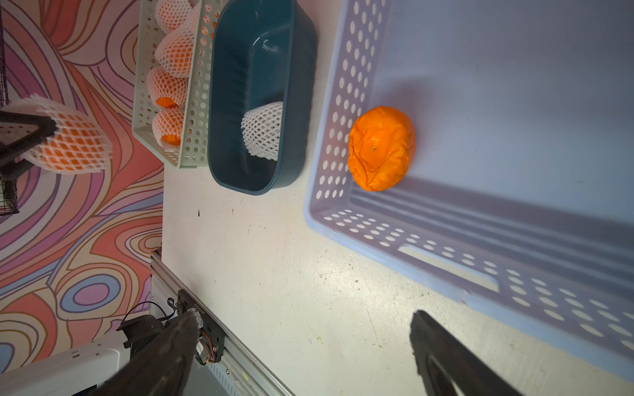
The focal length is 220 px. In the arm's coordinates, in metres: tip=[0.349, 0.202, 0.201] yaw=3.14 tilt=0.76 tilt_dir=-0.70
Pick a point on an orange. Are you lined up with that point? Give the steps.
Orange: at (381, 143)
Spot straight below the gripper: (384, 264)
Gap right in the picture ≈ -0.011 m
Gap up in the picture ≈ 0.098 m
Picture right, in the arm's axes = (cos(yaw), sin(yaw)) = (cos(3.14), sin(3.14)) = (-1.000, 0.002)
Picture up, in the arm's axes = (-sin(yaw), cos(yaw)) = (-0.002, -1.000)
Move = gap right * picture right + gap up * picture up = -0.011 * (-1.000, 0.002) + 0.098 * (-0.002, -1.000) = (0.011, -0.098) m
Goal = tip + move = (0.349, 0.202) + (0.011, -0.098) = (0.360, 0.104) m
Distance to move = sqrt(0.011^2 + (-0.098)^2) = 0.099 m
Lined up (within 0.02 m)? 0.099 >= 0.02, so no
